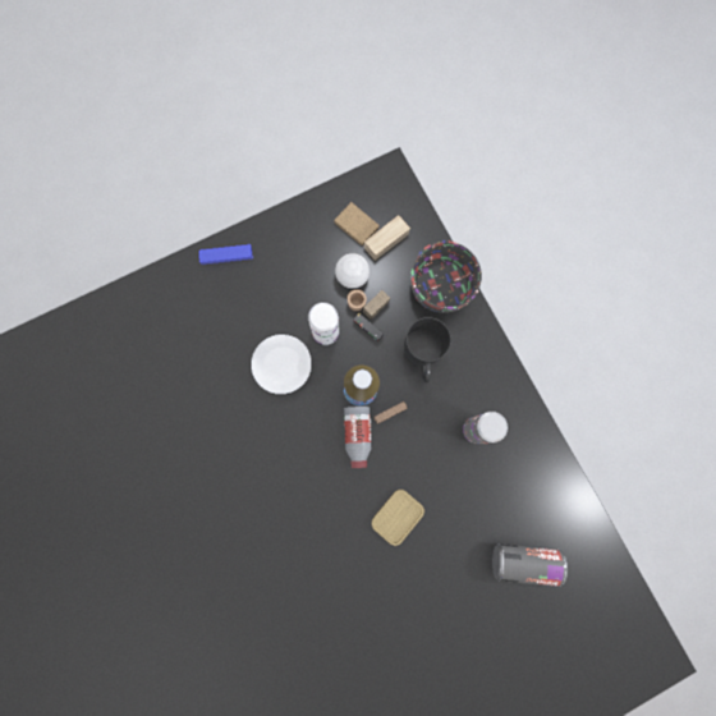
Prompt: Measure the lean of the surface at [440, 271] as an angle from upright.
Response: 90°

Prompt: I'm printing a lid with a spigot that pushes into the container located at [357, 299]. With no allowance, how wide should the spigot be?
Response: 1.1 inches

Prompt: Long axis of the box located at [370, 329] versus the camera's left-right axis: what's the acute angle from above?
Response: 40°

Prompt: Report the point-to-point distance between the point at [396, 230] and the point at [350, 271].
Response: 5.5 inches

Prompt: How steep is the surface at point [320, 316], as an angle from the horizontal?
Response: 0°

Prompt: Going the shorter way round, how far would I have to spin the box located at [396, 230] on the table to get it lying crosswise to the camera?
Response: 39°

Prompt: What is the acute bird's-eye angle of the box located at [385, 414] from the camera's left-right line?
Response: 27°

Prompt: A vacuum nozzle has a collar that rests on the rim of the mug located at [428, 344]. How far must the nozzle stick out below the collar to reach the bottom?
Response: 3.1 inches

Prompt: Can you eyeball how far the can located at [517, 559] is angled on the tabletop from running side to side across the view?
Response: 5°

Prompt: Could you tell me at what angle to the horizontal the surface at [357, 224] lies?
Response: 0°

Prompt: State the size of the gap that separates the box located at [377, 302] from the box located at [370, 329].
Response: 0.4 inches

